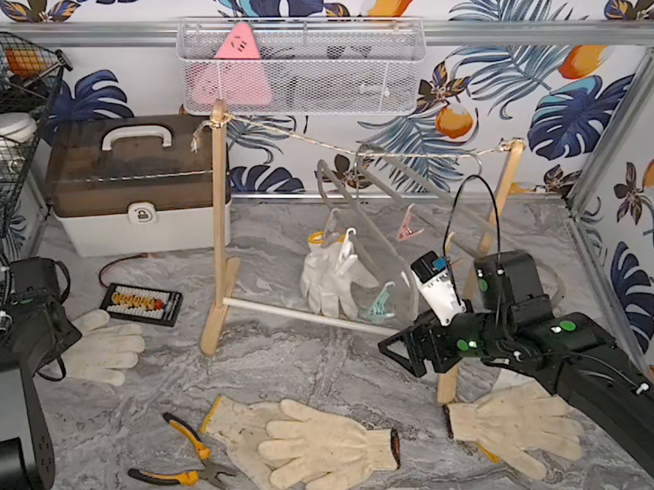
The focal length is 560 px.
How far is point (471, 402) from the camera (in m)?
0.93
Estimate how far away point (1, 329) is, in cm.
58.0
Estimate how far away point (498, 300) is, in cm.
65.0
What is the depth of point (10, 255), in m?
1.16
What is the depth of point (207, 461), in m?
0.87
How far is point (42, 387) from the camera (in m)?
0.96
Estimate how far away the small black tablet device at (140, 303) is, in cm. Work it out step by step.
Edges: (102, 297), (179, 309)
Real size ≈ 14.6 cm
Apparent size = sqrt((179 - 102)^2 + (309 - 297)^2) = 78 px
Distance from the camera = focal length * real size / apparent size = 560 * 14.6 / 78 = 104.8 cm
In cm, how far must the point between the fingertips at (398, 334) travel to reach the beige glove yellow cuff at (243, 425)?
29.4
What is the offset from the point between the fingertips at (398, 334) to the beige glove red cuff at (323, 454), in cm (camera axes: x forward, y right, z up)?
5.9, -10.4, -19.4
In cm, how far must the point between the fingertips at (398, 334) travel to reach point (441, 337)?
10.6
